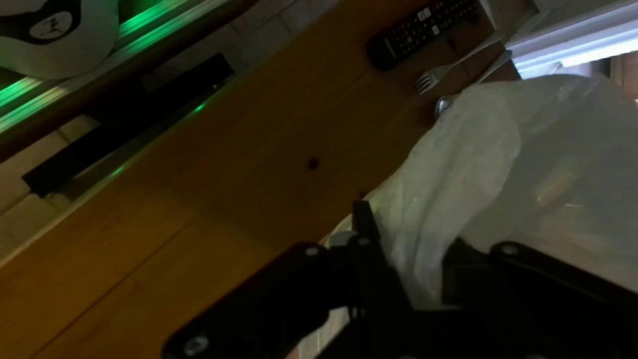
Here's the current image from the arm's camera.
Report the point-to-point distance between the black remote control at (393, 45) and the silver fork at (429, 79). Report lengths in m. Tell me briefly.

Best guess: 0.078 m.

